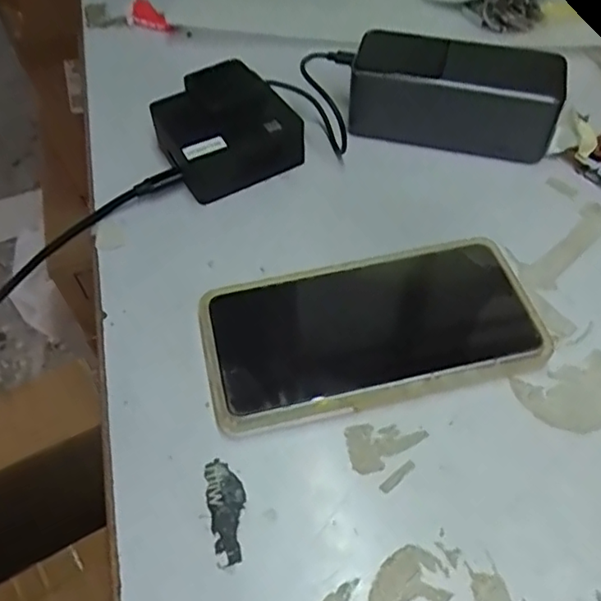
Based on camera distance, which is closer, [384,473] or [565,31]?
[384,473]

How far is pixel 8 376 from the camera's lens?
1210 mm

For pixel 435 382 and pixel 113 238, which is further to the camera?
pixel 113 238

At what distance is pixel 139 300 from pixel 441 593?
0.703 ft

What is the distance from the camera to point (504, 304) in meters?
0.321

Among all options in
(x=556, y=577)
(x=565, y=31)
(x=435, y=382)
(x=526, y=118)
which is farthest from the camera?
(x=565, y=31)

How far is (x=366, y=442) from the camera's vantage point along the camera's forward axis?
0.284 metres

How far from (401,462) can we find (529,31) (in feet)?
1.217

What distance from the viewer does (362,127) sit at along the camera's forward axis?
42.1cm

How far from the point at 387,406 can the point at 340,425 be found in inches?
0.97

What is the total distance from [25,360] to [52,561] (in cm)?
69.7

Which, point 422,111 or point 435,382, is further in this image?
point 422,111

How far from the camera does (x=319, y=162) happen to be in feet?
1.316

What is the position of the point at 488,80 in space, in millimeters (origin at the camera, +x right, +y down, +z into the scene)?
(124, -145, 400)

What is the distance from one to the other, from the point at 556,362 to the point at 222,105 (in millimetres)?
244

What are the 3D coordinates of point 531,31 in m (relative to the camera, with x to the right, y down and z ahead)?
(0.181, -0.210, 0.475)

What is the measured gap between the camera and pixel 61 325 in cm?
116.4

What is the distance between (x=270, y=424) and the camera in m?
0.281

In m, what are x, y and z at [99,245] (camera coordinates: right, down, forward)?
(-0.120, -0.033, 0.362)

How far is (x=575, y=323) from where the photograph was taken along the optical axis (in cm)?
32.3

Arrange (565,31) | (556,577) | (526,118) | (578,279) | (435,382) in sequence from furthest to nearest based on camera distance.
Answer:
(565,31) → (526,118) → (578,279) → (435,382) → (556,577)

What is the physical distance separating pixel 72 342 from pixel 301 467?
103.7cm

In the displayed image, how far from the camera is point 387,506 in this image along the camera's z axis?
0.873 feet
